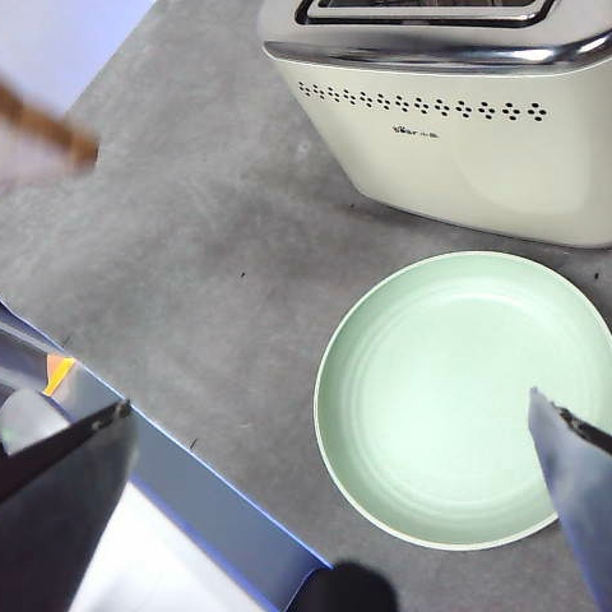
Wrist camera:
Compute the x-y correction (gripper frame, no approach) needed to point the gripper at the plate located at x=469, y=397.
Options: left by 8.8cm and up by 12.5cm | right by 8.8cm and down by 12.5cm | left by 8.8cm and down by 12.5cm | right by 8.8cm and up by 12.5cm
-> right by 8.8cm and down by 12.5cm
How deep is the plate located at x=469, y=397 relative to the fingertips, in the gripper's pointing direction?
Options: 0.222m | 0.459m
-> 0.222m
